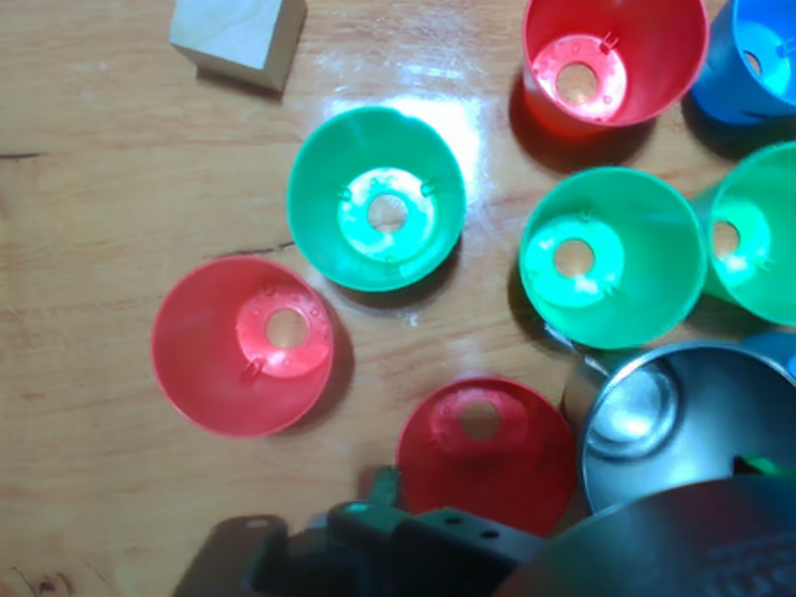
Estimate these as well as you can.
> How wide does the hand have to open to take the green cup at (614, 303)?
about 0.077 m
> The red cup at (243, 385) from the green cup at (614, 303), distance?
about 0.193 m
